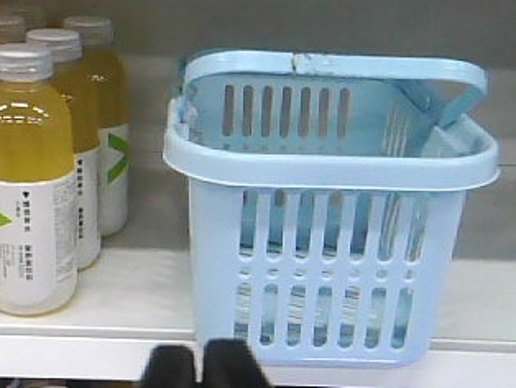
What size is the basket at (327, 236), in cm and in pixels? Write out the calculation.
True span ≈ 19.8 cm
Edges: (322, 366), (335, 54)
Span in pixels = √((335 − 322)² + (366 − 54)²) = 312 px
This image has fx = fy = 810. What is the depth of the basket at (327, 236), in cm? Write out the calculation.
Depth = focal length × true span / span in pixels = 810 × 19.8 / 312 = 51.4 cm
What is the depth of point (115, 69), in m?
0.660
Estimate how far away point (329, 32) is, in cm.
83.2
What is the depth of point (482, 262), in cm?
68.5
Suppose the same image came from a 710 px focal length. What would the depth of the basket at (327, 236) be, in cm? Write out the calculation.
Depth = focal length × true span / span in pixels = 710 × 19.8 / 312 = 45.1 cm
